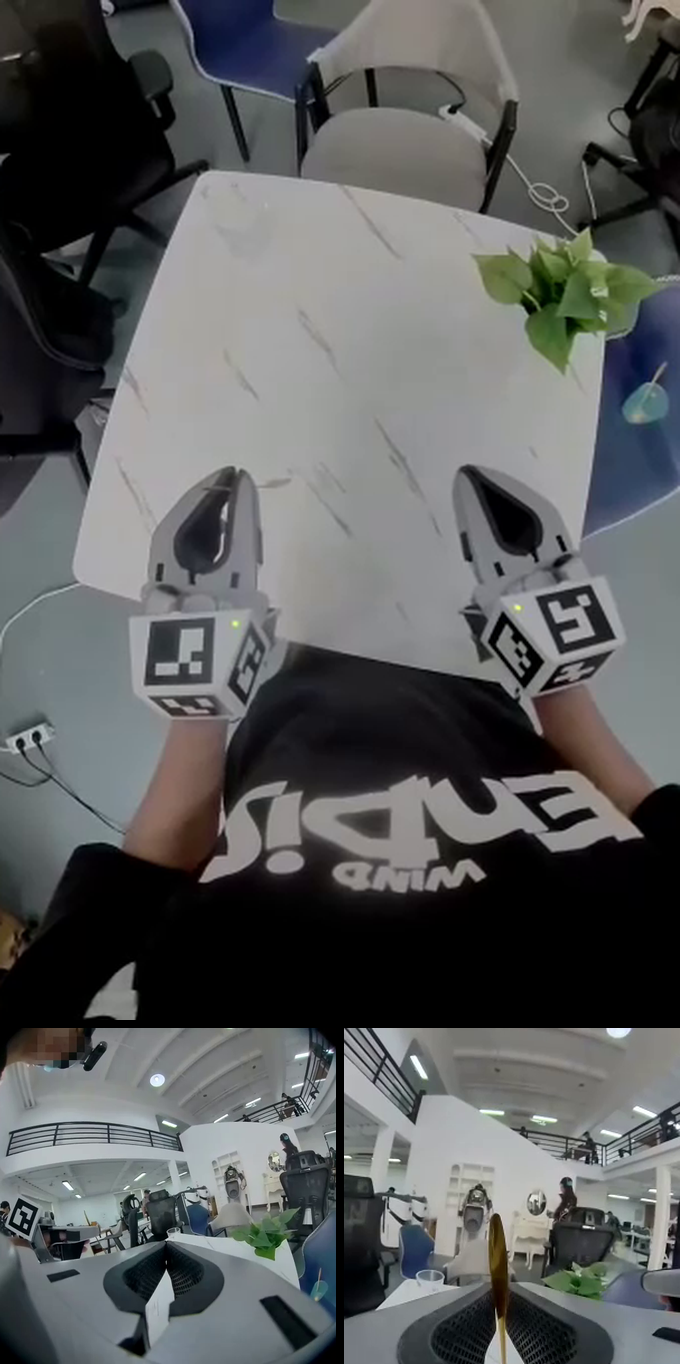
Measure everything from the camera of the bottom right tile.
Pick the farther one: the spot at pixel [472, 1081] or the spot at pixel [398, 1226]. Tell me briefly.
The spot at pixel [472, 1081], I'd say.
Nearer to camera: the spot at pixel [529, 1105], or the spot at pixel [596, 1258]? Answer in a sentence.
Pretty sure it's the spot at pixel [596, 1258].
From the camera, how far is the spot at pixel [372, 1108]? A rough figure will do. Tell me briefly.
2.0 m, roughly.
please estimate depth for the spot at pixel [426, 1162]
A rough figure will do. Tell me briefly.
3.2 m.
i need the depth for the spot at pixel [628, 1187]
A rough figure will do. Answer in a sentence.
It's 6.2 m away.
